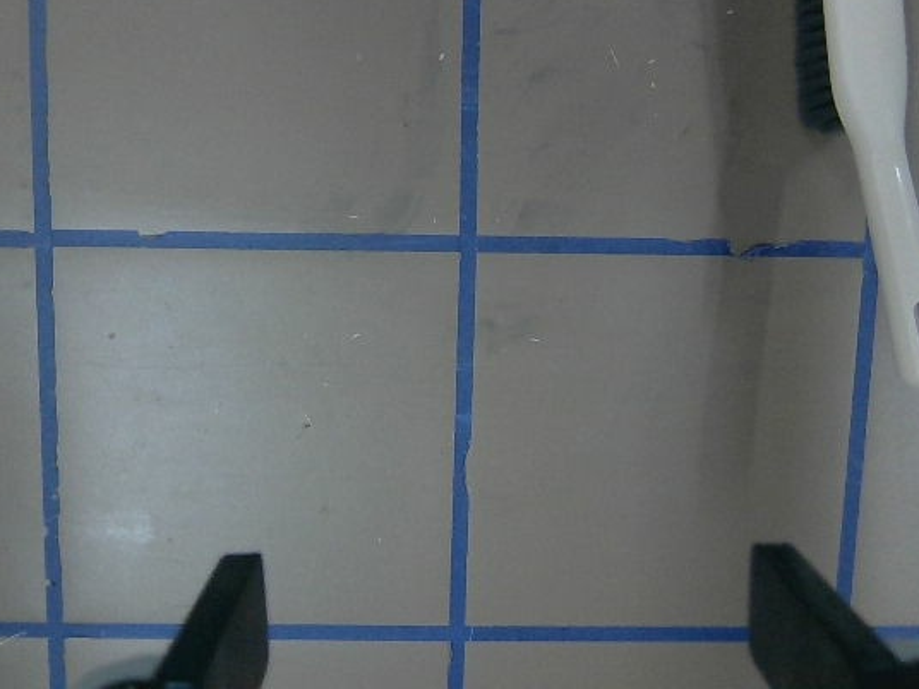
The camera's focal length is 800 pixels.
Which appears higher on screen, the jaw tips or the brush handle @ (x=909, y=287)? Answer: In the image, the brush handle @ (x=909, y=287) appears higher than the jaw tips.
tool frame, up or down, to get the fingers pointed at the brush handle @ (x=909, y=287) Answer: It's up in the gripper's frame.
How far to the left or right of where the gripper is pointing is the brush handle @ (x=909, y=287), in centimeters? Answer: Roughly 21.4 centimeters right.
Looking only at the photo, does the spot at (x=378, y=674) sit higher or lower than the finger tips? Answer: The spot at (x=378, y=674) is lower in the photo.
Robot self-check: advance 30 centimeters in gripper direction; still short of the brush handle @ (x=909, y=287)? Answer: no
